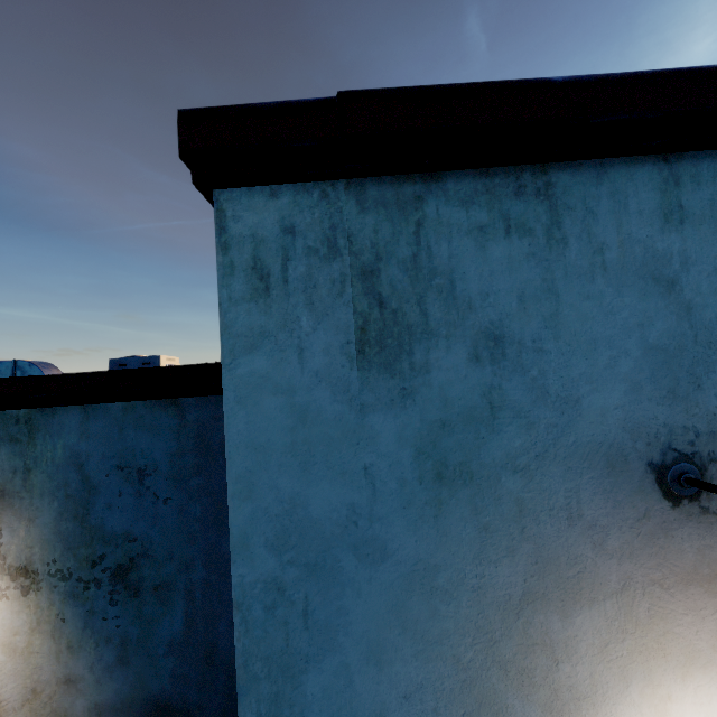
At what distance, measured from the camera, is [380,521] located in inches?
50.5

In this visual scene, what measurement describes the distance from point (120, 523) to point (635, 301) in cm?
366

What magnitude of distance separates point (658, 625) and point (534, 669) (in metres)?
0.45

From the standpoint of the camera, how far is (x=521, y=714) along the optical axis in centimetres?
123

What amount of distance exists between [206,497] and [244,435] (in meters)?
1.95

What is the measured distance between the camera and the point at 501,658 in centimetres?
125

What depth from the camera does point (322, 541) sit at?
1283 mm

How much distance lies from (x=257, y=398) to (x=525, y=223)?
3.91 ft

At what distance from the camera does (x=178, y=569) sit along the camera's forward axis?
285cm

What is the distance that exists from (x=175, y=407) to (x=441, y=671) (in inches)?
100

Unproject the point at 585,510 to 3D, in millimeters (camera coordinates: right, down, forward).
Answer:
(805, 539, 1272)

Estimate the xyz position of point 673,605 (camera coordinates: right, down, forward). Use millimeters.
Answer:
(1097, 859, 1247)

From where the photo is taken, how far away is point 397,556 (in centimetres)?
127

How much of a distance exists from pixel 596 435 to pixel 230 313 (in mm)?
1407

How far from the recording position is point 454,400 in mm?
1305

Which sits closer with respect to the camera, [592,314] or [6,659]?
[592,314]

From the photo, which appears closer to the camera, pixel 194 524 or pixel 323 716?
pixel 323 716

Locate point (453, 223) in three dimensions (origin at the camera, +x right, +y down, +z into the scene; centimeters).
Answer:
(36, -51, 134)

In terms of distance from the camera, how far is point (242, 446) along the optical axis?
4.29 feet

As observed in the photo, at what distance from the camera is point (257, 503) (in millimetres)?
1295
